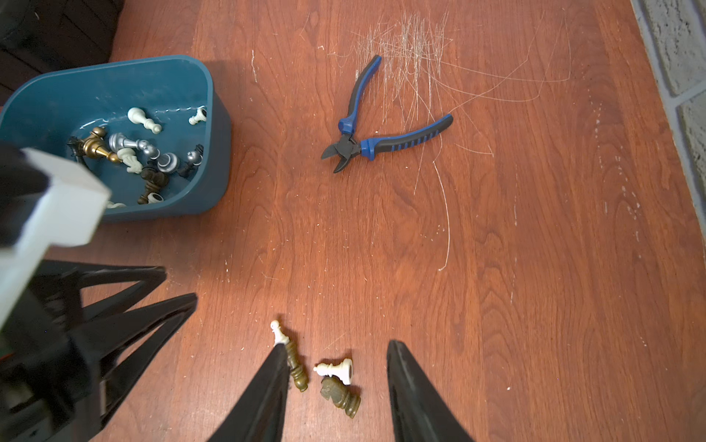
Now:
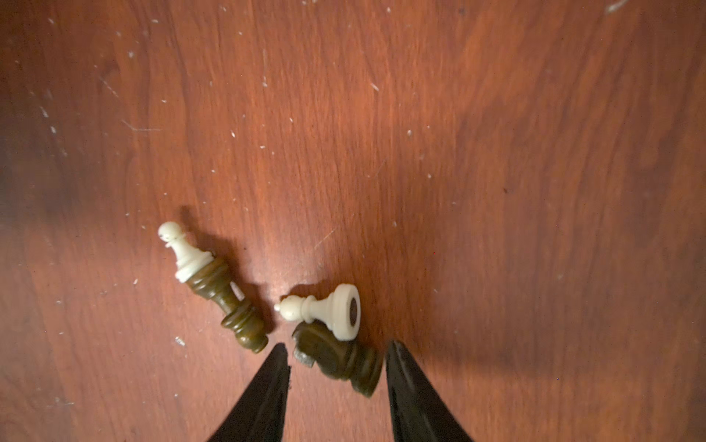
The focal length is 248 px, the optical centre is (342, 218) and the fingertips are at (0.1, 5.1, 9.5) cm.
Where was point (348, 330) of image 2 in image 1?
[348, 380]
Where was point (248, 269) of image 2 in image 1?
[302, 348]
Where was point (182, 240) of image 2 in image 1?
[279, 329]
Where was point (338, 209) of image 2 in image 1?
[347, 324]
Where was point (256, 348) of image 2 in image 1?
[302, 388]
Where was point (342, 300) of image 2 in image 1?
[346, 365]
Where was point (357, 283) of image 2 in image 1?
[352, 359]
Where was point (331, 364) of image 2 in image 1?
[337, 399]
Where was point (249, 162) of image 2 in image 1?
[313, 299]
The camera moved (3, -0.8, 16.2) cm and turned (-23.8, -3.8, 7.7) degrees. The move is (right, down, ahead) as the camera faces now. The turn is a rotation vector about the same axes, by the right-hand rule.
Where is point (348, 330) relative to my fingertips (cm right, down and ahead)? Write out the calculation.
In image 1: (348, 380)
Lens distortion: small, but non-square pixels can throw off triangulation
Depth ≈ 9.4 cm
Right of the camera ≈ 0.2 cm
Down from the camera ≈ 4.0 cm
From the fingertips = (right, down, depth) - fingertips = (0.2, 4.0, 9.4) - (0.1, 5.1, 9.5) = (0.1, -1.1, -0.1) cm
Is that point where the fingertips would close? maybe
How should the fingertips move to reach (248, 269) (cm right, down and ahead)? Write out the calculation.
In image 1: (302, 348)
Lens distortion: small
Without the rotation = (302, 348) rotated by (23.8, 3.8, -7.7) degrees = (332, 237)
Parallax in x = 332 - 248 = 84 px
Pixels from centre = 332 - 342 = -10 px
Depth = (focal length × move right - pixels from centre × move ahead) / parallax = (248 × 3 - (-10) × 16.2) / 84 = (744 - (-162)) / 84 = 906 / 84 = 10.8 cm
Right of the camera = (x - centre x) × depth / focal length = (248 - 342) × 10.8 / 248 = -4.1 cm
Down from the camera = (y - centre y) × depth / focal length = (269 - 218) × 10.8 / 248 = 2.2 cm
From the fingertips = (right, down, depth) - fingertips = (-4.1, 2.2, 10.8) - (0.1, 5.1, 9.5) = (-4.2, -2.9, 1.3) cm
Is that point where the fingertips would close? no
